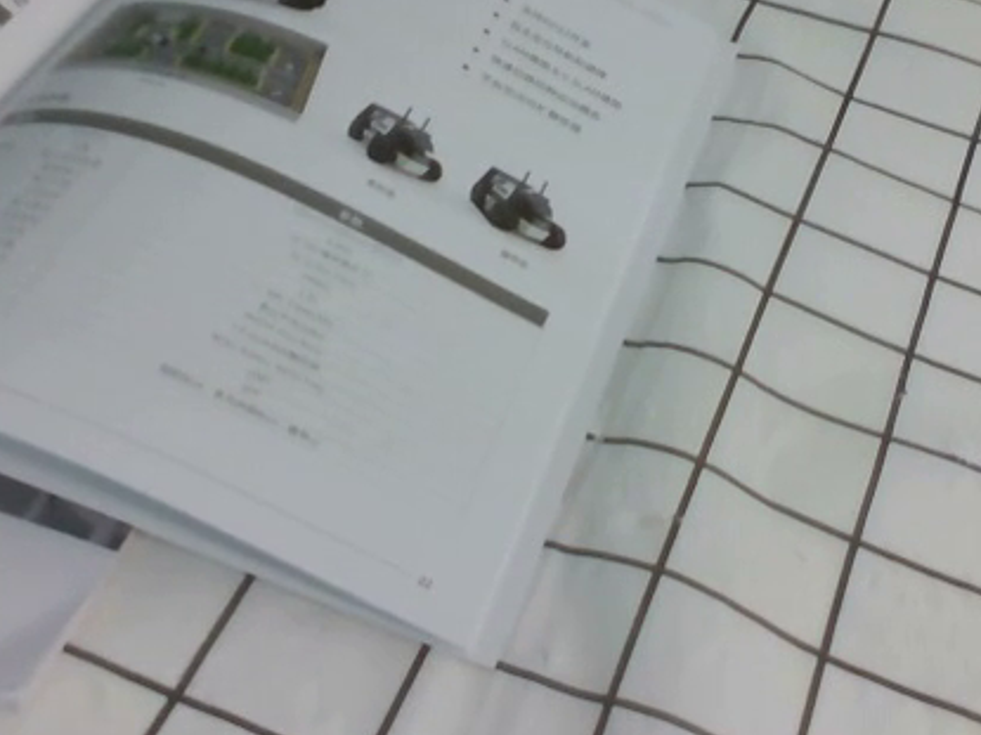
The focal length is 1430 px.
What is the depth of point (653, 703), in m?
0.351
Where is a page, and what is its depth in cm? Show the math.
Pixel: (291, 268)
Edges: (18, 105), (623, 329)
Size in pixels = √((623 − 18)² + (329 − 105)²) = 645 px
Actual size ≈ 19.8 cm
Depth = focal length × actual size ÷ size in pixels = 1430 × 19.8 ÷ 645 = 43.9 cm
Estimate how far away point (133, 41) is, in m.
0.458
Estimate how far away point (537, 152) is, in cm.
46.0
